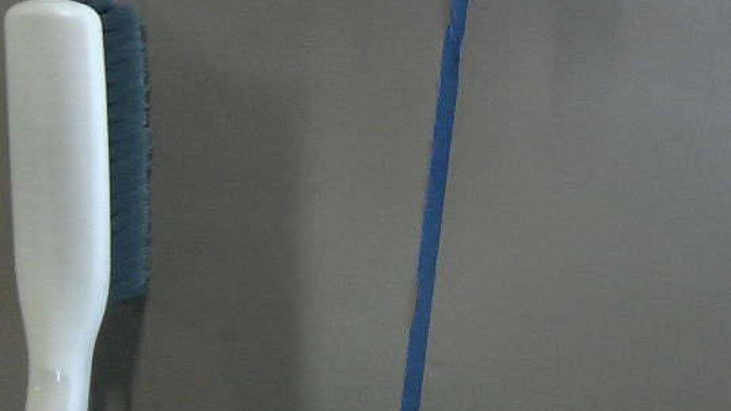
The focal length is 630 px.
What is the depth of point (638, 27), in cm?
32.9
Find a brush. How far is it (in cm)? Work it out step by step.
Location: (68, 75)
Opposite edges: (74, 3), (88, 398)
Size in the image = √((88 − 74)² + (398 − 3)²) = 395 px
True size ≈ 17.6 cm
Depth = focal length × true size / size in the image = 630 × 17.6 / 395 = 28.1 cm
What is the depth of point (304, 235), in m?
0.330
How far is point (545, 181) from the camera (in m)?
0.334
